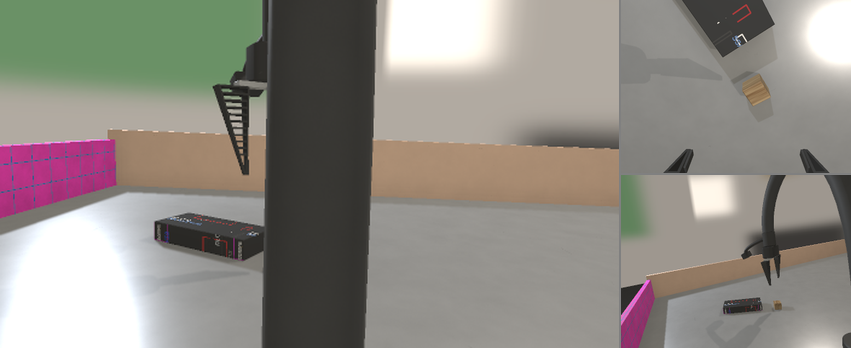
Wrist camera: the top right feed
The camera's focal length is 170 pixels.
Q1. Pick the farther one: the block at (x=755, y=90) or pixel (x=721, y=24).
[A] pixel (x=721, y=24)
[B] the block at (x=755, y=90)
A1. B

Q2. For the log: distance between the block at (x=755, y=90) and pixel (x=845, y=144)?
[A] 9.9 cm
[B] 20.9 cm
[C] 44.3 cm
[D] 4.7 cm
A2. B

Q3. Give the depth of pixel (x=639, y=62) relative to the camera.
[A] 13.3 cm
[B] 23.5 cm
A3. B

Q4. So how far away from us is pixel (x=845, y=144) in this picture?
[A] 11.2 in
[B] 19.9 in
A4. A

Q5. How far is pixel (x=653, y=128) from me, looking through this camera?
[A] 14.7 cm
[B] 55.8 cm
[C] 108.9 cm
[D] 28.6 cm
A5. D

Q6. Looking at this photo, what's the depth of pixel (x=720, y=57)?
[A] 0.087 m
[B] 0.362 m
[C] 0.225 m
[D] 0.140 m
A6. C

